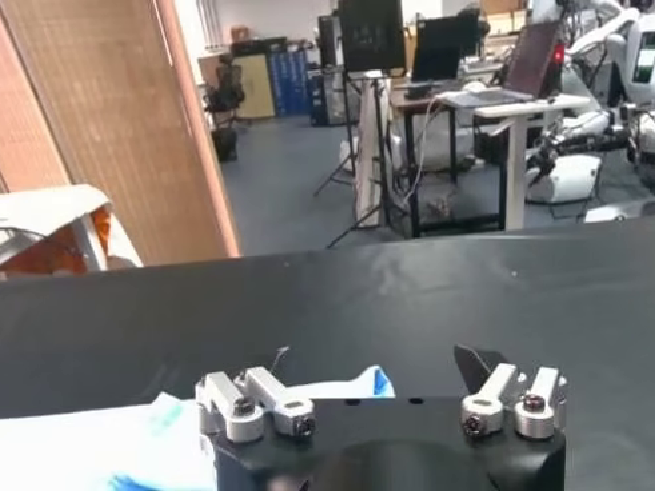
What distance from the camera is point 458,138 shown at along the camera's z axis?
380.7cm

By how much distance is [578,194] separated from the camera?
2.569 meters

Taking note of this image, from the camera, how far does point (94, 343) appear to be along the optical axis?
1.604ft

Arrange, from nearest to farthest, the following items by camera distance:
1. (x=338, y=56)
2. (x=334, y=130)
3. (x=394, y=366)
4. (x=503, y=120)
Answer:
1. (x=394, y=366)
2. (x=503, y=120)
3. (x=338, y=56)
4. (x=334, y=130)

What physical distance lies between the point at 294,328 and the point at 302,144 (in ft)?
16.196

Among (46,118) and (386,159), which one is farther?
(386,159)

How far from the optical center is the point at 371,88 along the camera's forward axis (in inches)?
89.01

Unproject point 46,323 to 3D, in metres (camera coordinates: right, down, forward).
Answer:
(-0.339, 0.094, 0.545)

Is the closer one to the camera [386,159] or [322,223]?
[386,159]

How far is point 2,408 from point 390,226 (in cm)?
209.8

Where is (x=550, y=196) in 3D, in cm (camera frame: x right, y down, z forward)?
(135.1, -29.5, 257.7)

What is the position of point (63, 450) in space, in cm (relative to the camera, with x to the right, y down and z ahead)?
(-18.4, 14.3, 31.2)

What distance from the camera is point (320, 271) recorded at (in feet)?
1.829

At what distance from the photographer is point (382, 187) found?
226.8 cm

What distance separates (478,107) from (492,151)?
2358 millimetres

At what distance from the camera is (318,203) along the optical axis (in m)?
3.314

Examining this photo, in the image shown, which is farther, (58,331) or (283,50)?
(283,50)

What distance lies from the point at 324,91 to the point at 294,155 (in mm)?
1615

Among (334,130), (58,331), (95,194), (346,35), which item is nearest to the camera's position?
(58,331)

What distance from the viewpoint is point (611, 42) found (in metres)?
1.592

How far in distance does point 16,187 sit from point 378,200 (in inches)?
69.91

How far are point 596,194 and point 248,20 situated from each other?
500.1 cm

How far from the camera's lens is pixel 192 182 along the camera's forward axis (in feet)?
6.545
